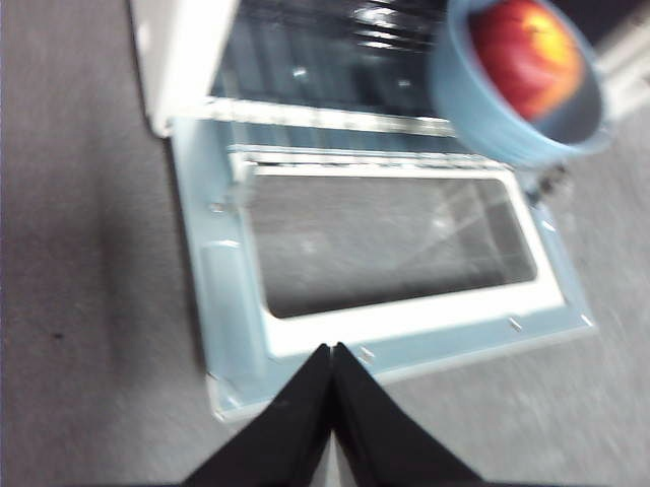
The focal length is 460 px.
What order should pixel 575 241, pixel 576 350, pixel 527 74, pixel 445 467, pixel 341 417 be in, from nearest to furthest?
pixel 445 467
pixel 341 417
pixel 527 74
pixel 576 350
pixel 575 241

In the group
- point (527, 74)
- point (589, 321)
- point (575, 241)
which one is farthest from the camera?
point (575, 241)

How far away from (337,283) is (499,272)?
0.522ft

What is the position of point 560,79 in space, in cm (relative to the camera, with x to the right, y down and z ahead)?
(14.1, -10.3, 28.9)

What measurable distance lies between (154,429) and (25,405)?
6.1cm

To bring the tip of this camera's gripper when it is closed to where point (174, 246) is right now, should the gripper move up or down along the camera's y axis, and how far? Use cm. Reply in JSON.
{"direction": "up", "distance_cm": 2.9}

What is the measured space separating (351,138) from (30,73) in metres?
0.205

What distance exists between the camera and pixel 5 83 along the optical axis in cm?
27.2

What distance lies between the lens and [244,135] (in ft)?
0.943

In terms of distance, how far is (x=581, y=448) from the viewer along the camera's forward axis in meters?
0.363

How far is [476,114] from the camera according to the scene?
0.276 m

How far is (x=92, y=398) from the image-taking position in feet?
0.764

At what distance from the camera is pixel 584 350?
40.7cm

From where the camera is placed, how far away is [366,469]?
69 millimetres

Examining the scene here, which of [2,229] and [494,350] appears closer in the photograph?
[2,229]

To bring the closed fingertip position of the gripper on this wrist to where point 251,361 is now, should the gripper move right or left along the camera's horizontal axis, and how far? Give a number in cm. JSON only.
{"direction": "left", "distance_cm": 4.2}

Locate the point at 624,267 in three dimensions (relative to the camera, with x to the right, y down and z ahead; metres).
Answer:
(0.302, 0.024, 0.481)

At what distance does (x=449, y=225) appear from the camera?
39.2 cm

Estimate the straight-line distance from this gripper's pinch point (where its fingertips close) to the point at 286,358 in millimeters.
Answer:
124

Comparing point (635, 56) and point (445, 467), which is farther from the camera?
point (635, 56)

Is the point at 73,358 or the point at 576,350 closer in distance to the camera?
the point at 73,358

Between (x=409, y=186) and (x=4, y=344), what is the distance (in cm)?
29.6

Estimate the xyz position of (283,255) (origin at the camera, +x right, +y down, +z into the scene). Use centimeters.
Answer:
(-3.3, 0.7, 31.1)

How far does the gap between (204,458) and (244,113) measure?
0.195m

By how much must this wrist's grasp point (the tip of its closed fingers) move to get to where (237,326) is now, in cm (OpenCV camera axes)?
(-5.0, 1.2, 11.2)

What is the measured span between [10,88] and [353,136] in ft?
0.699

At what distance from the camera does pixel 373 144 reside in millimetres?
332
